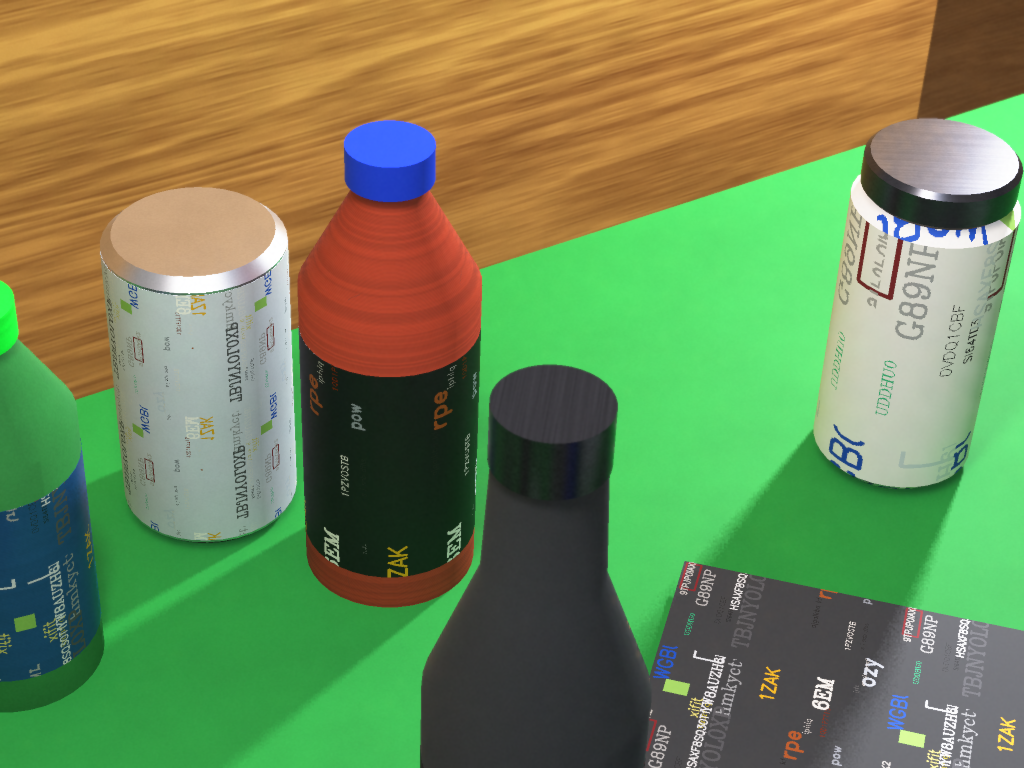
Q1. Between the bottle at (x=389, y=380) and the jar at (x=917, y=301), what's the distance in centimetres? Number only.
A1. 20.4

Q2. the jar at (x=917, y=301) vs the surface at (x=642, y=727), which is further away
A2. jar at (x=917, y=301)

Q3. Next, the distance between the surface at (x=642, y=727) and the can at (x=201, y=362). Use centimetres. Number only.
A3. 26.1

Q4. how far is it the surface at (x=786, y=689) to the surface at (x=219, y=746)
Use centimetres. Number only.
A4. 19.6

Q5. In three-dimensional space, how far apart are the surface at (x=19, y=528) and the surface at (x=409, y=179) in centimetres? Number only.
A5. 16.8

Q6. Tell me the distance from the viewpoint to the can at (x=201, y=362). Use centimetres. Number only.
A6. 72.2

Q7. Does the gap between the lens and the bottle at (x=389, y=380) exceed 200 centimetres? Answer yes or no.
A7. no

